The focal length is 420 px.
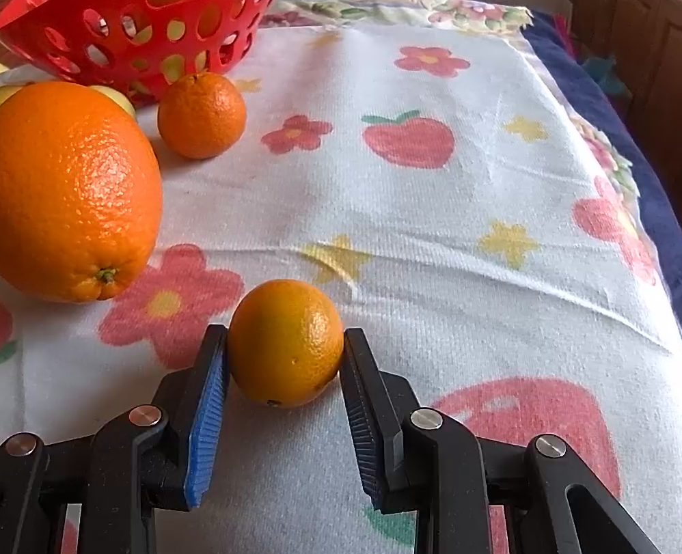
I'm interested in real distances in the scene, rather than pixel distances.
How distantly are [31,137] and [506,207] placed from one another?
0.608 feet

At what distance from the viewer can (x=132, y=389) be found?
0.409 feet

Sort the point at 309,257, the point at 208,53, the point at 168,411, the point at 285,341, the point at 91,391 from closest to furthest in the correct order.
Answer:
the point at 168,411 → the point at 285,341 → the point at 91,391 → the point at 309,257 → the point at 208,53

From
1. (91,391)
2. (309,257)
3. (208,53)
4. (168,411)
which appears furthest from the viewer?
(208,53)

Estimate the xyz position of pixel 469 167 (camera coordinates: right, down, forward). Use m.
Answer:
(0.063, -0.051, 0.193)

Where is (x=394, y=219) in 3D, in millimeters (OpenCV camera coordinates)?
(22, -23, 172)

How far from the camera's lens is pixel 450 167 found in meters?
0.19

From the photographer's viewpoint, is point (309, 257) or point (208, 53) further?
point (208, 53)

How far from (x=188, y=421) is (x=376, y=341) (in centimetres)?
7.4

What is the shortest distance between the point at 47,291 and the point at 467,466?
12.8cm

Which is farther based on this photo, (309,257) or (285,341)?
(309,257)

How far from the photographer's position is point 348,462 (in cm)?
11.4

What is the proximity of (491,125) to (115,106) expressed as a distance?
0.627 feet

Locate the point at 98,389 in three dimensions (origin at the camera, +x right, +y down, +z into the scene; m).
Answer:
(-0.081, 0.041, 0.124)

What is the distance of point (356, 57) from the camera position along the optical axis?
0.875 feet

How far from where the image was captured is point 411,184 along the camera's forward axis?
0.606ft

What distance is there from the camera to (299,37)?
29.4 centimetres

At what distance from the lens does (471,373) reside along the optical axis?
13.0cm

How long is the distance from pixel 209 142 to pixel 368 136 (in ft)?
0.27

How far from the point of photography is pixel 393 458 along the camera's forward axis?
75 mm

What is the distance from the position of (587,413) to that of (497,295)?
0.06 m

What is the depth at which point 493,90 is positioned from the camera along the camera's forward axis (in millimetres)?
241

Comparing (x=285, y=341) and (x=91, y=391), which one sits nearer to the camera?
(x=285, y=341)
